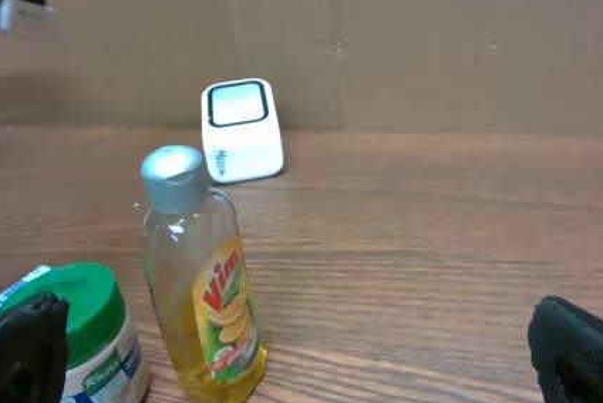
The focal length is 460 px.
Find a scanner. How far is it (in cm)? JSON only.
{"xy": [241, 130], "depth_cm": 53.5}
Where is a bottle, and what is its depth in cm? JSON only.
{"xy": [201, 279], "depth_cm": 24.1}
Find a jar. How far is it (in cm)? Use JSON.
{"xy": [87, 336], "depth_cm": 24.8}
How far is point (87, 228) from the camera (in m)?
0.489
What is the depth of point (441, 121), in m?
0.617
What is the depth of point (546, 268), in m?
0.364
